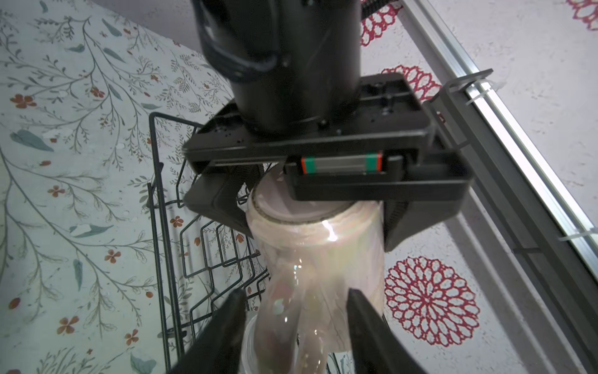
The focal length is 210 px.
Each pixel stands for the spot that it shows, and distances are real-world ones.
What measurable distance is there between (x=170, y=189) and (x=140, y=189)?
0.123ft

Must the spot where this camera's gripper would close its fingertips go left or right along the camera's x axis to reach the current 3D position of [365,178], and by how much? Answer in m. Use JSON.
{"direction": "right", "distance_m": 0.028}

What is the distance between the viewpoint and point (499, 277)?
1.234 ft

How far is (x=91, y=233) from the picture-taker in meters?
0.23

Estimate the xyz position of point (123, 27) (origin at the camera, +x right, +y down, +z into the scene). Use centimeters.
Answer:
(-32.1, -26.7, 38.6)

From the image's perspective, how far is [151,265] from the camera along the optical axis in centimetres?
25.9

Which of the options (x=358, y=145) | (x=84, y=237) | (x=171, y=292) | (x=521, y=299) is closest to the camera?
(x=358, y=145)

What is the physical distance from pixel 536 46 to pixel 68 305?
2.302 feet

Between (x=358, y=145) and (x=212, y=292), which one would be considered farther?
(x=212, y=292)

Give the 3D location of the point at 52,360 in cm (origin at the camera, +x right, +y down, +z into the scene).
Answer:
(-20.9, 14.3, 17.9)

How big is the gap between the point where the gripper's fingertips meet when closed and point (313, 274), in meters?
0.02

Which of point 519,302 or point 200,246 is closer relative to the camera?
point 200,246

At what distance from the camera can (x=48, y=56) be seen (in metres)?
0.28

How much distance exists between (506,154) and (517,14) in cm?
22.6

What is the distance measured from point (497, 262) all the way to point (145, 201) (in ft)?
1.93

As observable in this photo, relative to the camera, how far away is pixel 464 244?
1.328ft

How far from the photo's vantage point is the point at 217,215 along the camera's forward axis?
0.12 meters

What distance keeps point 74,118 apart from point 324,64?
1.173 ft

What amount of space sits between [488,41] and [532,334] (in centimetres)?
48.3

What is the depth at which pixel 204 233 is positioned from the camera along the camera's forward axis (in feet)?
1.07

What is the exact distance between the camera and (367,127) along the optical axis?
7.7 centimetres

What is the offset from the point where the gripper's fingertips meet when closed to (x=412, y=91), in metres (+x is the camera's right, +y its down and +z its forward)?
(0.053, -0.089, 0.001)

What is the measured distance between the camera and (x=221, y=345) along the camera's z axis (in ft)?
0.21

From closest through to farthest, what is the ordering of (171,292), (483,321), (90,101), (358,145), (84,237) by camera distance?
1. (358,145)
2. (171,292)
3. (84,237)
4. (90,101)
5. (483,321)

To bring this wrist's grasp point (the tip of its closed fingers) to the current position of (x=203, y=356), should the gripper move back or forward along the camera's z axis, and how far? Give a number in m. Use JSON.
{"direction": "back", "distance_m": 0.036}

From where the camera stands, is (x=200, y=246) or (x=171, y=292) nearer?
(x=171, y=292)

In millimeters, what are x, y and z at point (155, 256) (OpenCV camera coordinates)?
(-179, 89, 265)
